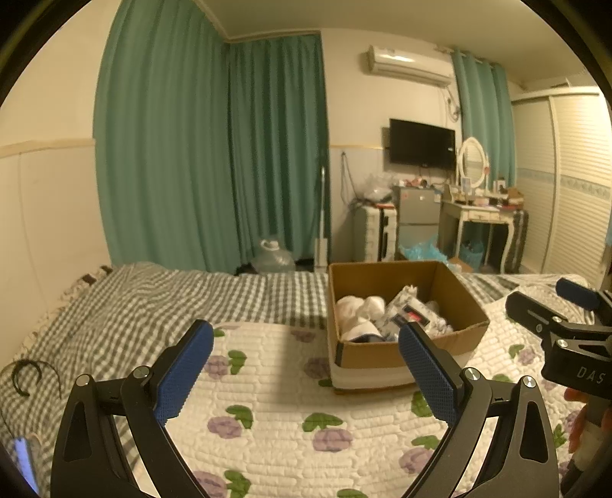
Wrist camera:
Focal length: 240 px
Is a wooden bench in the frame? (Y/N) N
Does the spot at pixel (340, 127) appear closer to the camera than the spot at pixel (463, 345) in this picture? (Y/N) N
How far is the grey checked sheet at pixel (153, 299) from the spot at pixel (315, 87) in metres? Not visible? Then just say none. 2.2 metres
